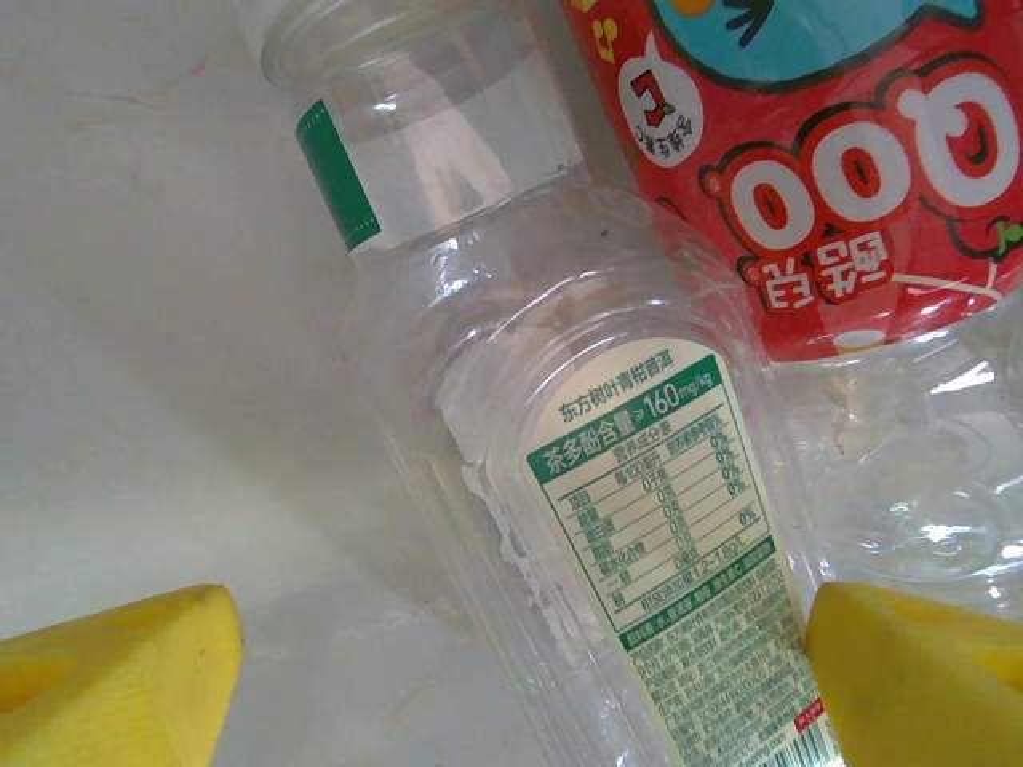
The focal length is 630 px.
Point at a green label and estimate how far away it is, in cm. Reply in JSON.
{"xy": [331, 166], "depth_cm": 9.0}
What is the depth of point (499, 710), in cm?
14.8
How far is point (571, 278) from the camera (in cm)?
8.6
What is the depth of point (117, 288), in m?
0.119
